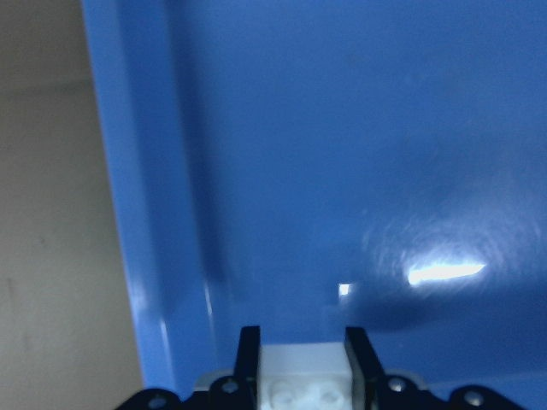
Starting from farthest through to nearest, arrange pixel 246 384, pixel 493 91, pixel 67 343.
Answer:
1. pixel 67 343
2. pixel 493 91
3. pixel 246 384

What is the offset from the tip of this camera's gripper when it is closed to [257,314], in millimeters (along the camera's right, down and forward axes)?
(-21, -6, 27)

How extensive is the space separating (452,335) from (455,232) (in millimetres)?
50

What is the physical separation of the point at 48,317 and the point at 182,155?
0.106m

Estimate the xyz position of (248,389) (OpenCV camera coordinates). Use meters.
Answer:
(-0.007, 0.050, 0.108)

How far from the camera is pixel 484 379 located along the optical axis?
18.8 centimetres

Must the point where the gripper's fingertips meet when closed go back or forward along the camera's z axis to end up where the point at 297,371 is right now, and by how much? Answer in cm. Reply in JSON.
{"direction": "back", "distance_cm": 3.7}

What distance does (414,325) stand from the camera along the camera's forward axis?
0.620 ft

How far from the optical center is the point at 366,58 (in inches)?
6.78

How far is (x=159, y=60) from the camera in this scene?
0.175 meters

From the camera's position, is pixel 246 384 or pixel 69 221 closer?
pixel 246 384

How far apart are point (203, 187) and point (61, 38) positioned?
0.091 meters

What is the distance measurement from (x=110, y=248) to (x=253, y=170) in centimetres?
7.8

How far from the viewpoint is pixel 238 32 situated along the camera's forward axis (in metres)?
0.173

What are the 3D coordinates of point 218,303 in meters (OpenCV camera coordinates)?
(-0.027, 0.046, 0.188)

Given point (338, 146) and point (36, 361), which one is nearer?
point (338, 146)

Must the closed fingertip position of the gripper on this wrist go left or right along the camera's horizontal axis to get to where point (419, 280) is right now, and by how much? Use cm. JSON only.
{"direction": "right", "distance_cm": 5.4}

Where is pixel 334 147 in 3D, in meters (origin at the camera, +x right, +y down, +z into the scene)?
(0.026, -0.026, 0.175)

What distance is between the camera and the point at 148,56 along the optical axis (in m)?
0.174

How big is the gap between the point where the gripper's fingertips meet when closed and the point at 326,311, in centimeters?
3.0

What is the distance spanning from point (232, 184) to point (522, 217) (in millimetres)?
132

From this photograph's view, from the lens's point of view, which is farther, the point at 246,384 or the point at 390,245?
the point at 390,245

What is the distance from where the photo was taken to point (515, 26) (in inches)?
6.62

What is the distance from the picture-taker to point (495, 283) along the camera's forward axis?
0.604ft

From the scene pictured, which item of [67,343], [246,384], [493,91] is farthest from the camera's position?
[67,343]

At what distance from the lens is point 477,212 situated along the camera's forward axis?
0.179 m
